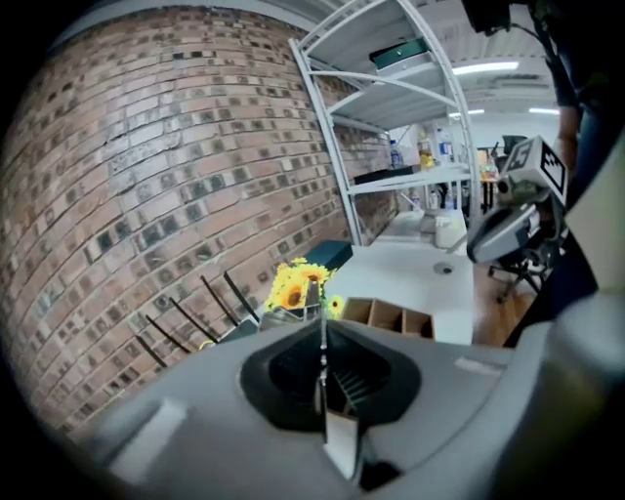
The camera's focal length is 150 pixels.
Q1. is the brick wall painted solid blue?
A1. no, the bricks are a mix of reddish-brown and darker tones.

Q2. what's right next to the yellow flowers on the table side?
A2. a brown box split into compartments is next to the flowers.

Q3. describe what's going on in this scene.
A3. it's a fisheye view of an indoor workspace with a brick wall on the left and a white metal shelving unit beside a white table. yellow flowers and a divided brown box sit near the middle, just beyond the grey and black gripper hardware in front. on the right, someone is partly visible near a device with a black-and-white square marker on it.

Q4. Estimate the distance from the camera to the compartmented container at (391, 316). In mm, please.
A4. 253 mm.

Q5. Please tell me the depth of the spot at (280, 155) as seen from the camera. In mm, please.
A5. 517 mm.

